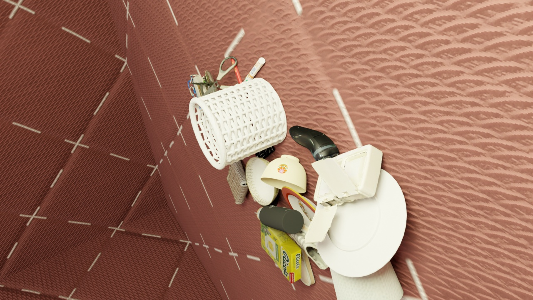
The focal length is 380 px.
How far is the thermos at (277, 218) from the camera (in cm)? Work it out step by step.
Edge pixels: (257, 210), (303, 225)
Real size parallel to the image plane: about 13.4 cm
Size in the image = sqrt((303 - 257)^2 + (225 - 210)^2) = 48 px
Depth = focal length * real size / size in the image = 380 * 13.4 / 48 = 106.1 cm
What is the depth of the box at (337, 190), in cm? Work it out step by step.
Edge pixels: (380, 150), (306, 242)
Real size parallel to the image plane: about 21.1 cm
Size in the image = sqrt((380 - 306)^2 + (242 - 150)^2) = 118 px
Depth = focal length * real size / size in the image = 380 * 21.1 / 118 = 67.9 cm
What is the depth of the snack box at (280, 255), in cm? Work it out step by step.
Edge pixels: (260, 224), (301, 276)
Real size parallel to the image plane: about 19.7 cm
Size in the image = sqrt((301 - 260)^2 + (276 - 224)^2) = 66 px
Depth = focal length * real size / size in the image = 380 * 19.7 / 66 = 113.4 cm
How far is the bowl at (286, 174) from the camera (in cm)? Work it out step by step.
Edge pixels: (261, 176), (306, 176)
Real size parallel to the image plane: about 11.5 cm
Size in the image = 306 - 261 = 45 px
Depth = focal length * real size / size in the image = 380 * 11.5 / 45 = 97.1 cm
